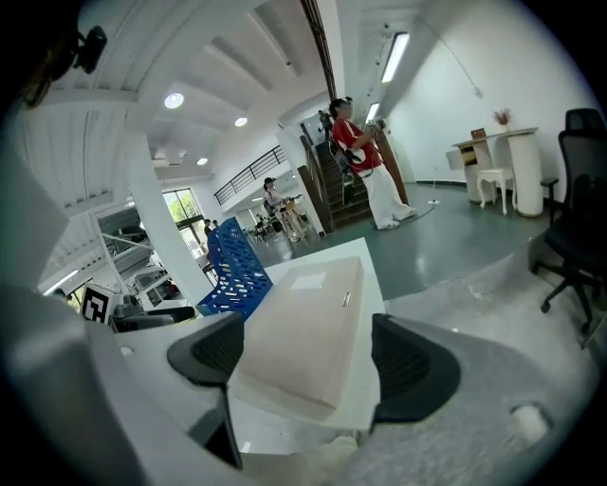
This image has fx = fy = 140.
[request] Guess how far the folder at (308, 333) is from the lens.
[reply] About 21.3 centimetres
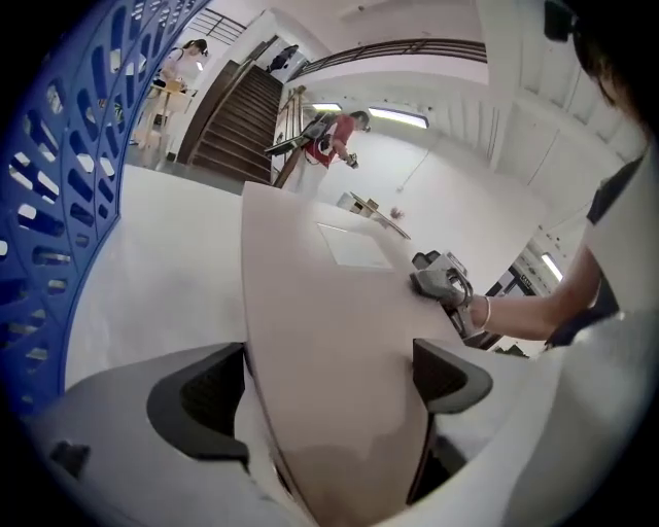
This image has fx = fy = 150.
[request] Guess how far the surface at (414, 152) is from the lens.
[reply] About 217.7 centimetres
